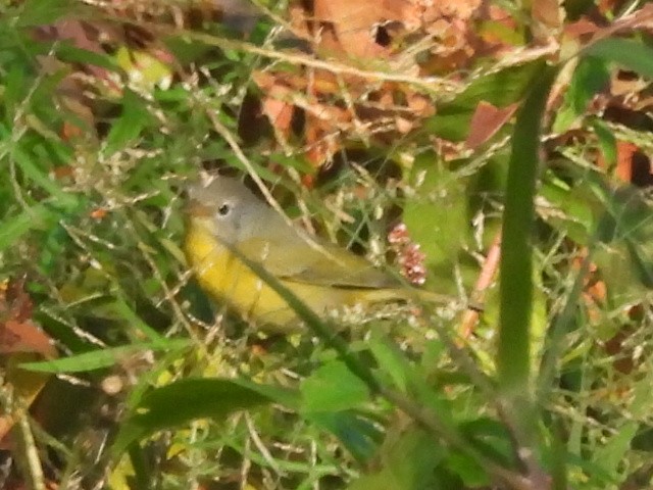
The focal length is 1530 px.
Query: need width of the bird at column 280, row 255
Roughly is fine. Spell it out.
Result: four centimetres
Query: From the image, estimate how long the bird at column 280, row 255 really is. Roughly is fine. Spell it out.
Result: ten centimetres
Query: Find the depth of the bird at column 280, row 255. Roughly is fine. Spell it out.
Result: sixty centimetres
